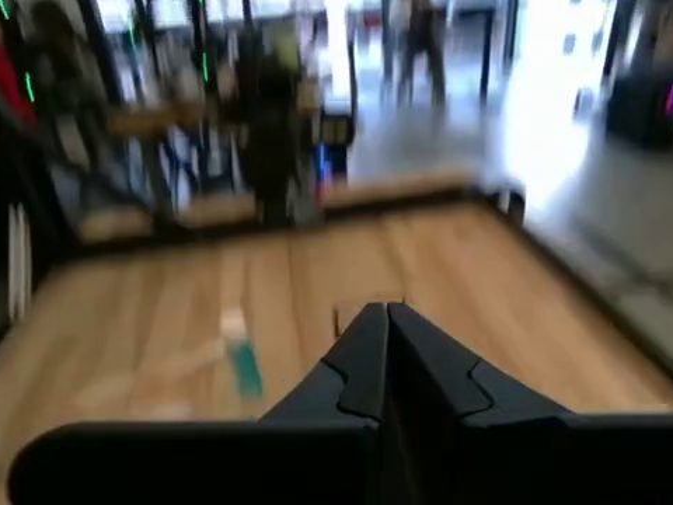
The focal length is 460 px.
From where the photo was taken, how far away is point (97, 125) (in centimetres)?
162.4

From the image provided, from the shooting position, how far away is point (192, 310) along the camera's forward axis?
60.3cm

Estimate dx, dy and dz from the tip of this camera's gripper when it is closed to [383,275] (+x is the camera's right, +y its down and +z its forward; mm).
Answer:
(51, 14, 520)

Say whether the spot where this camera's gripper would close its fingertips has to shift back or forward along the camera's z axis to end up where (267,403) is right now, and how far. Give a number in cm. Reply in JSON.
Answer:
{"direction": "forward", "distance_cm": 35.1}

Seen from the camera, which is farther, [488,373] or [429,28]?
[429,28]

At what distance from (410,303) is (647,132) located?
3.062 m

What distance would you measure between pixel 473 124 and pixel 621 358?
11.127 feet

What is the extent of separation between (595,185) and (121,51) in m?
2.521

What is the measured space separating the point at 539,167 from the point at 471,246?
2406 mm

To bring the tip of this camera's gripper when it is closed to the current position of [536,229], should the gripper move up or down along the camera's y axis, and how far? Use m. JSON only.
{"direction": "up", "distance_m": 0.052}

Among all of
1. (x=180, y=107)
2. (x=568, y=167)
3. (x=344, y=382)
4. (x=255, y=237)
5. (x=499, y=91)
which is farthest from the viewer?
(x=499, y=91)

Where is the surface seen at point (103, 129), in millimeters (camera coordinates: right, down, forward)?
(-824, -433, 1616)

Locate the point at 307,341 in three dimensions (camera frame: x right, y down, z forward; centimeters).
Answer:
(-3.3, 10.4, 53.3)

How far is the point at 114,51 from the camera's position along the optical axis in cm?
190.6

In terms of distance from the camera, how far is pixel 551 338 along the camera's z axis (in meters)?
0.497

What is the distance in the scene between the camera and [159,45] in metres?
2.055

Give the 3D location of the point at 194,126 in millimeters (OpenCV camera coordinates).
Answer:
(-502, -444, 1616)

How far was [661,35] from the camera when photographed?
10.092 ft

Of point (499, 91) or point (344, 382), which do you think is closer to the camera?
point (344, 382)

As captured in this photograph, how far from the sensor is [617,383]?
43.7 cm

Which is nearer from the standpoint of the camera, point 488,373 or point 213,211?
point 488,373

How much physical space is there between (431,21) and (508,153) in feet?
4.752

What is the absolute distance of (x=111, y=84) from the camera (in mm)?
1822

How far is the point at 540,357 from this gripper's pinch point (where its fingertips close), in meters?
0.430

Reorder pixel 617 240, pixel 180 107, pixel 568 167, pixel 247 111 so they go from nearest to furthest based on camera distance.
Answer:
pixel 247 111 < pixel 180 107 < pixel 617 240 < pixel 568 167

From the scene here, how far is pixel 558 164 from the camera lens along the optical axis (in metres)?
2.837

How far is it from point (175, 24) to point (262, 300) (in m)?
2.009
